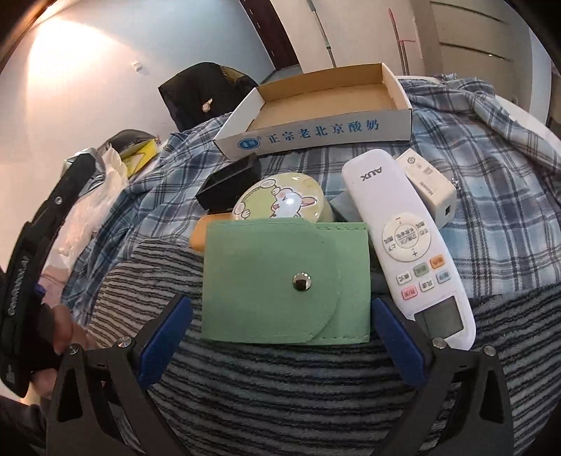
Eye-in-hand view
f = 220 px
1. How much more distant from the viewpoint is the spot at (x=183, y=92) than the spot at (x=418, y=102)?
91.4 centimetres farther.
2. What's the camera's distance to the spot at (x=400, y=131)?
17.9 centimetres or so.
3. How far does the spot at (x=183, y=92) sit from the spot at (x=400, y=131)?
~151.3 centimetres
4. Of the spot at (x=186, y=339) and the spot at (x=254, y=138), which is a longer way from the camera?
The spot at (x=254, y=138).
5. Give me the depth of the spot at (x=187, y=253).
Roughly 19.6 centimetres.
